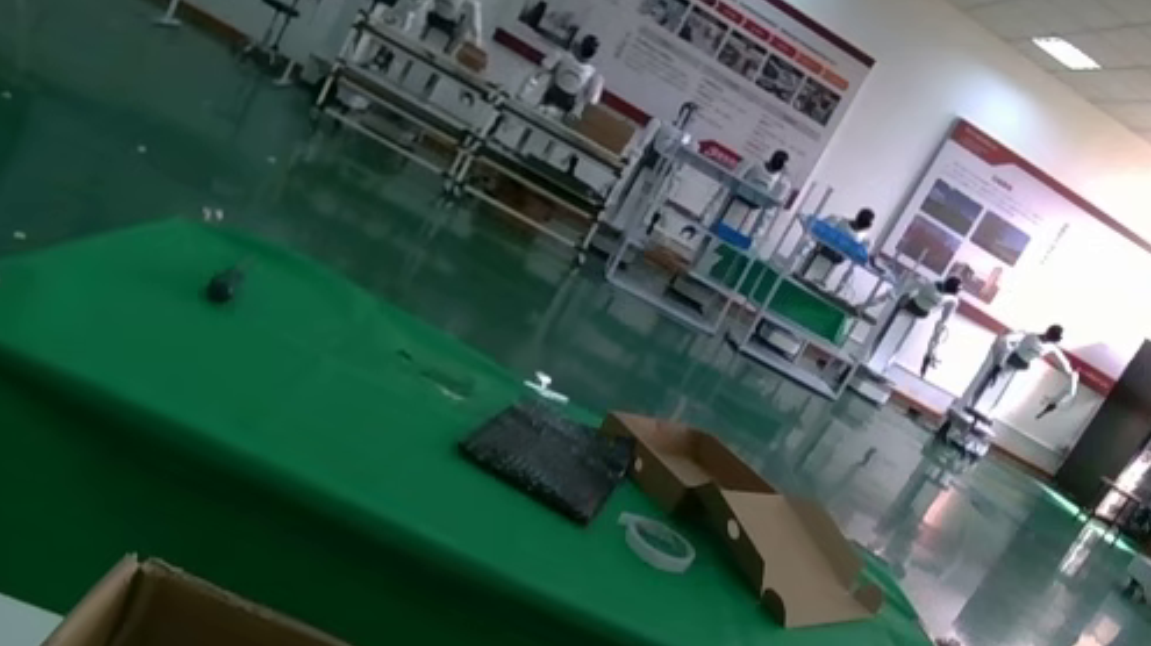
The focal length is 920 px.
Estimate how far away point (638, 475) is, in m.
1.23
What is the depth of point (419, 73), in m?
6.77
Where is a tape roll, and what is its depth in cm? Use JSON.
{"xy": [654, 542], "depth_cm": 106.9}
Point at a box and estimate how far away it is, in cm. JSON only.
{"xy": [789, 547], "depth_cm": 120.9}
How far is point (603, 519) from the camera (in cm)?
106.3
